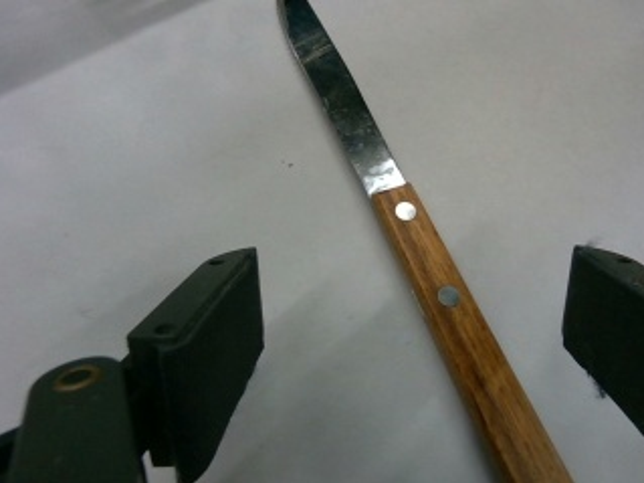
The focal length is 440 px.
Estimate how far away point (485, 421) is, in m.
0.11
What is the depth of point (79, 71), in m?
0.14
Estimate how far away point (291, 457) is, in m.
0.11
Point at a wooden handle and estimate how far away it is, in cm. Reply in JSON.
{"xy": [503, 413], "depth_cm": 11.0}
